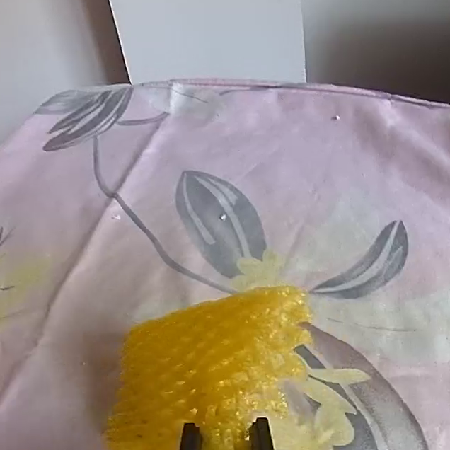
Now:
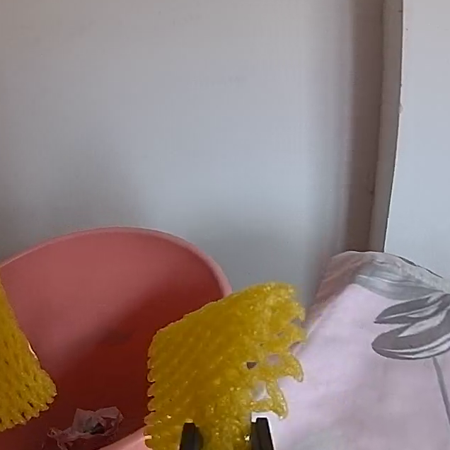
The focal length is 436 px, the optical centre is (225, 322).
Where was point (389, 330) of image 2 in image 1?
[59, 133]
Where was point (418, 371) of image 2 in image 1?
[77, 149]
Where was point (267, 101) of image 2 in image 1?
[11, 26]
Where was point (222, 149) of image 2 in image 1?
out of view
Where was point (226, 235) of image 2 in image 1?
hidden
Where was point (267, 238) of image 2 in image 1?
hidden
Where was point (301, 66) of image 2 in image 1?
out of view
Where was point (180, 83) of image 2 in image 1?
out of view
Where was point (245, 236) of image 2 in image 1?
hidden
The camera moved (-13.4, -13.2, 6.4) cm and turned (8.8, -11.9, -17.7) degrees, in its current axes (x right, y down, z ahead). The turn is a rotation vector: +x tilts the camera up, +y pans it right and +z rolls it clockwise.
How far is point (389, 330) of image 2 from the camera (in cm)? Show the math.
In image 1: (59, 133)
Lens distortion: too large to triangulate
Depth: about 28.6 cm
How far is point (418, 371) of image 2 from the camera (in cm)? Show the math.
In image 1: (77, 149)
Lens distortion: too large to triangulate
Depth: about 26.0 cm
